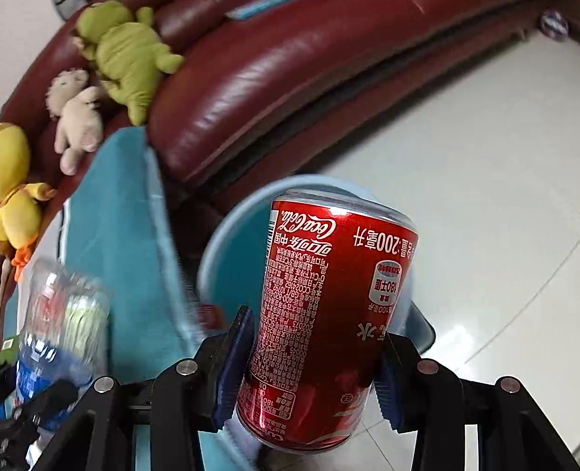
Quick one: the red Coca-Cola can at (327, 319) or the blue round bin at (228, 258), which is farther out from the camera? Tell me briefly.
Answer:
I'd go with the blue round bin.
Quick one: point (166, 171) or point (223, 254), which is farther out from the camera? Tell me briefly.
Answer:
I'd go with point (166, 171).
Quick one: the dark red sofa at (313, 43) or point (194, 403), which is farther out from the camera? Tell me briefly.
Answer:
I'd go with the dark red sofa at (313, 43).
